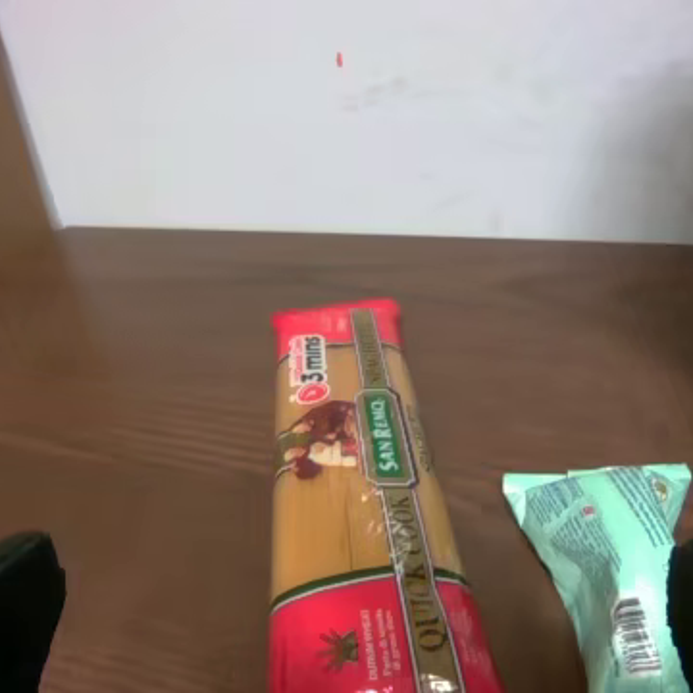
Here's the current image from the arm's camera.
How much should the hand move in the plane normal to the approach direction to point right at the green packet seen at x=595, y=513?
Right 10 cm / down 10 cm.
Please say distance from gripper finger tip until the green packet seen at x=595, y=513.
About 20 cm.
